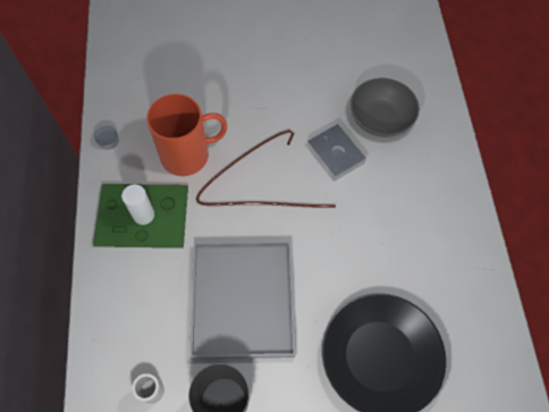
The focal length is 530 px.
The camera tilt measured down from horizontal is 65°.
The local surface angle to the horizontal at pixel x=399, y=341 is 0°.
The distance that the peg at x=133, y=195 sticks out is 7cm.
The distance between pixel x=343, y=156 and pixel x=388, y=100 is 15cm.
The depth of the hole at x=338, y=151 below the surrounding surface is 1cm.
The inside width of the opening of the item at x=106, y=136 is 4cm.
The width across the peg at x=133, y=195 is 3cm.
